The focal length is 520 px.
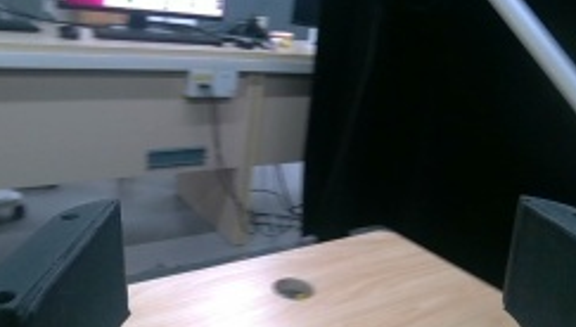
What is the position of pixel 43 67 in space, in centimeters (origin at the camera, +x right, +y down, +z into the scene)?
(-65.7, -25.8, 136.9)

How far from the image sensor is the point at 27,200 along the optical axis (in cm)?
208.2

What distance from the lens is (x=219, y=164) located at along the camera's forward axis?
5.934 ft

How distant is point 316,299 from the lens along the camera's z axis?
601mm

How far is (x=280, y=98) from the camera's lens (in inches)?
72.80

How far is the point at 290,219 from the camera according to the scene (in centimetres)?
221.6

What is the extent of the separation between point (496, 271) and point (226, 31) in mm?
1321

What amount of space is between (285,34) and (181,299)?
1.86 m

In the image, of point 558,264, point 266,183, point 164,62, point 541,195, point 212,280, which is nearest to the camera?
point 558,264

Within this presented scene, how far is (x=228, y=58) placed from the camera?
1.69 metres

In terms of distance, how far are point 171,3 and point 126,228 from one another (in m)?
0.86

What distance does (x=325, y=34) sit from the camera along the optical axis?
1568mm

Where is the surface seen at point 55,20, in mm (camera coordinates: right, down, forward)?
(-823, -506, 1813)

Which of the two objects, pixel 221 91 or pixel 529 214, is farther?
pixel 221 91

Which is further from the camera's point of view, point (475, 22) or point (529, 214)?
point (475, 22)

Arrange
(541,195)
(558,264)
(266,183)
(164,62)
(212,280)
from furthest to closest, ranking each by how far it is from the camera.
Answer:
1. (266,183)
2. (164,62)
3. (541,195)
4. (212,280)
5. (558,264)

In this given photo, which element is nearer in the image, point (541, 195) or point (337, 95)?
point (541, 195)

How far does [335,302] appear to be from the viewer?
0.60m

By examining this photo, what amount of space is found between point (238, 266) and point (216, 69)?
3.668ft

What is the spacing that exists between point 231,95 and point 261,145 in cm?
24.1

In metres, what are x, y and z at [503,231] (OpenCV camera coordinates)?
(0.598, 0.190, 1.447)

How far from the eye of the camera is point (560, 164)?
51.30 inches

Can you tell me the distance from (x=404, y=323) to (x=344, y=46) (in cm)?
115.8
